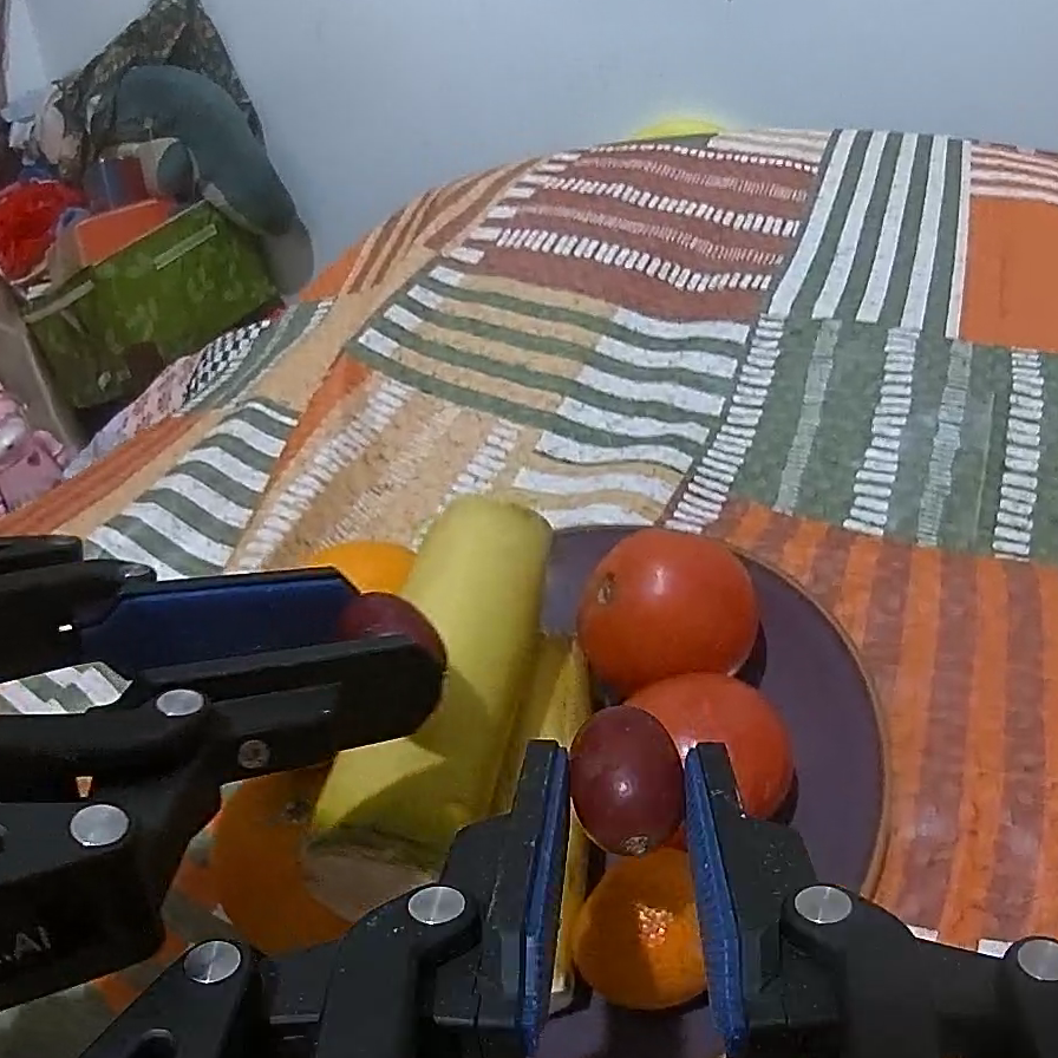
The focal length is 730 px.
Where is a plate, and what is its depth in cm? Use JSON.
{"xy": [602, 1057], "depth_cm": 13.9}
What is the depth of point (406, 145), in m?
1.193
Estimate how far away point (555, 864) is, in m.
0.088
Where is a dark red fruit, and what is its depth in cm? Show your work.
Position in the image: (622, 769)
Endpoints: (626, 707), (626, 854)
Size in pixels = 854 − 707 = 147 px
True size ≈ 2.6 cm
Depth = focal length × true size ÷ size in pixels = 730 × 2.6 ÷ 147 = 12.9 cm
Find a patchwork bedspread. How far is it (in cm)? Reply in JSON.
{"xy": [949, 380], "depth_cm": 31.1}
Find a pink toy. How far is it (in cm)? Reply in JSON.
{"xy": [25, 459], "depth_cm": 71.9}
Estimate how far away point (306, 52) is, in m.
1.063
